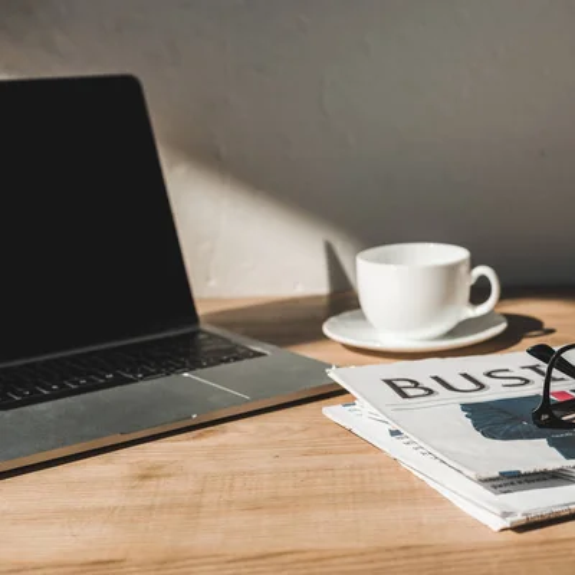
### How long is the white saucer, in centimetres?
13.5 cm

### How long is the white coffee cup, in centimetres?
10.3 cm

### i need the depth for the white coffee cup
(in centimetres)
113.9 cm

